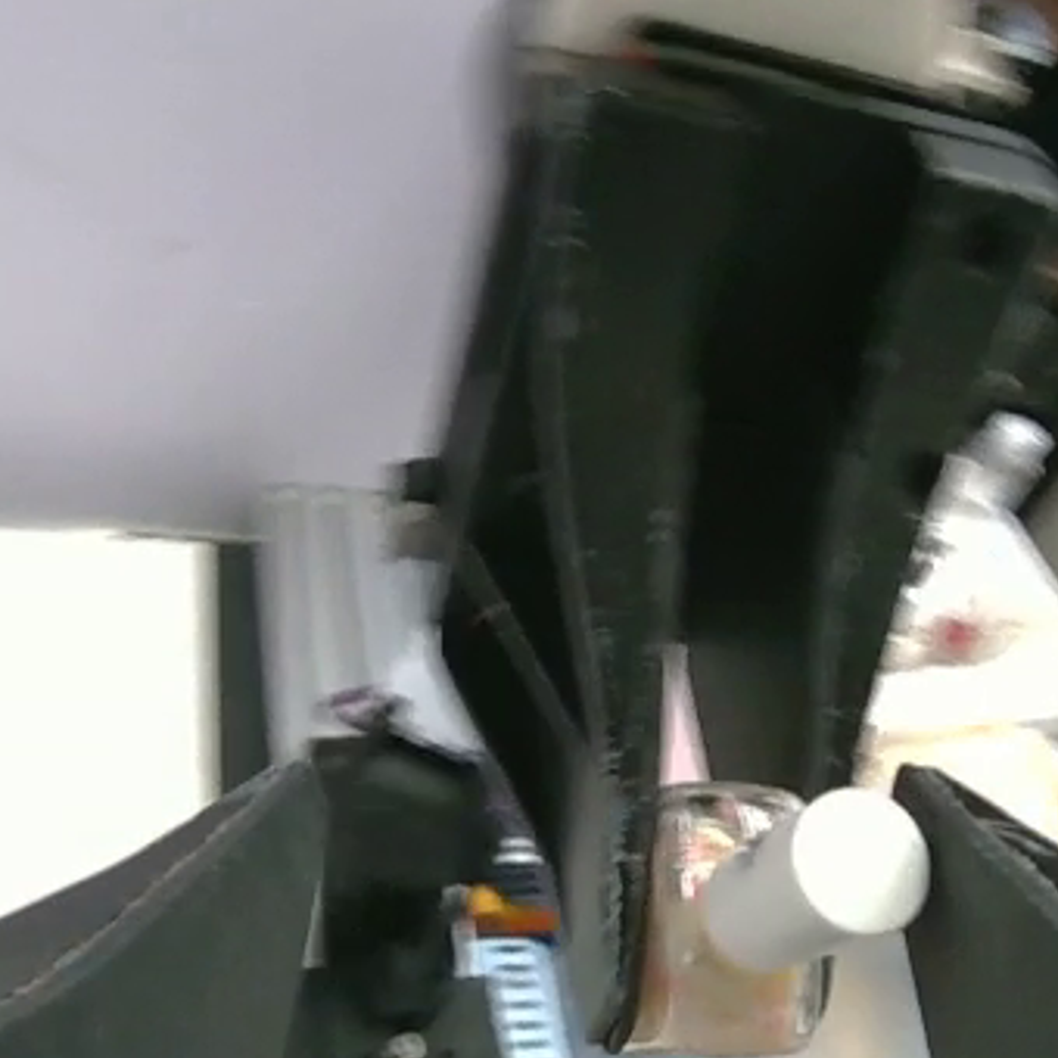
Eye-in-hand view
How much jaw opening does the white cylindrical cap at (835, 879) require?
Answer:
I'd put it at 0.015 m.
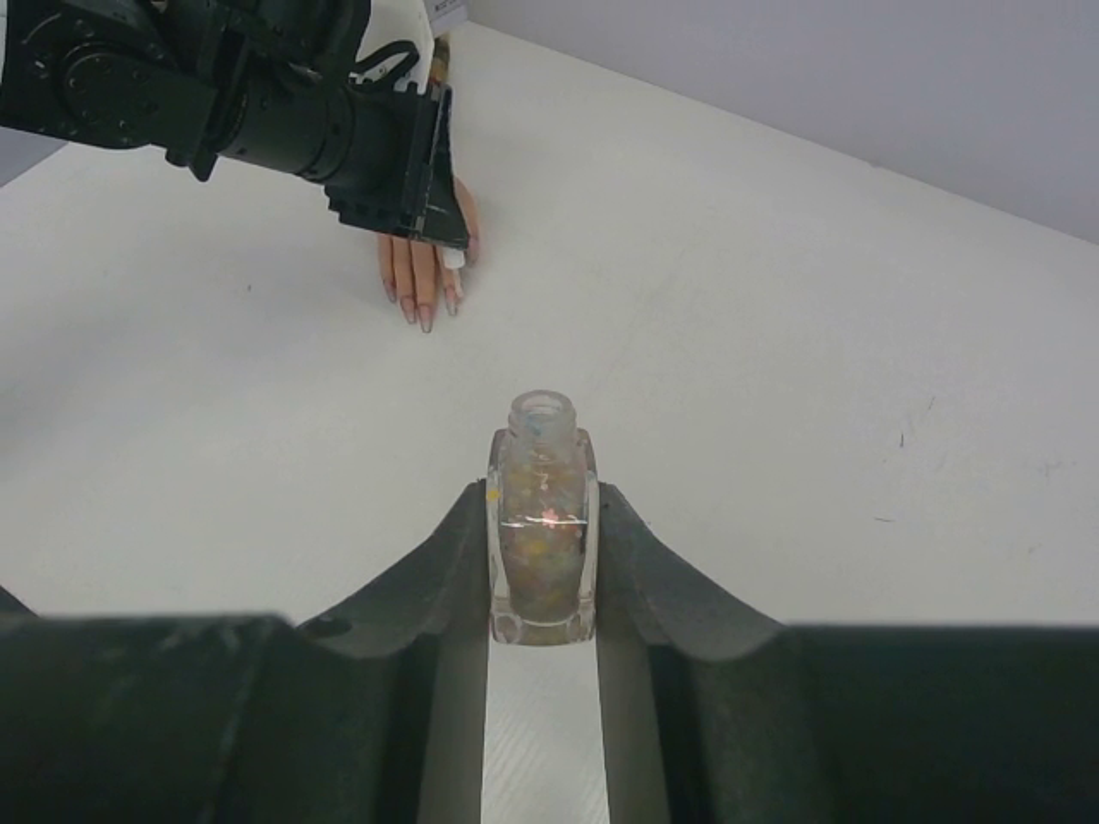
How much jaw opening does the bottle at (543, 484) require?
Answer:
I'd put it at 0.019 m.
